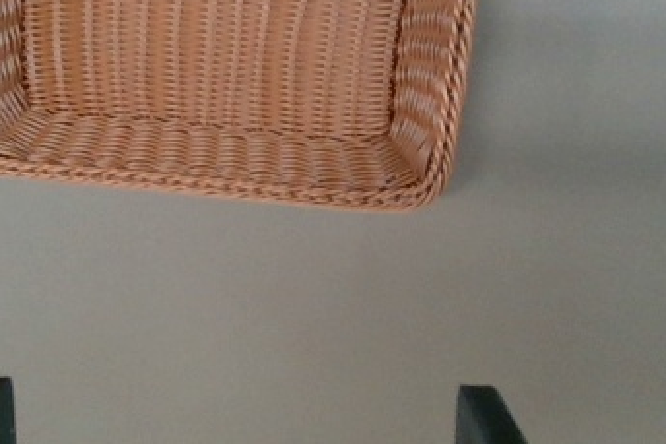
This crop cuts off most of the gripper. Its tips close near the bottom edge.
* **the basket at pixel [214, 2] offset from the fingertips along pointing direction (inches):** 15
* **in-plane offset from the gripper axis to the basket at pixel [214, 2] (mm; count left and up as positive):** 40, 129
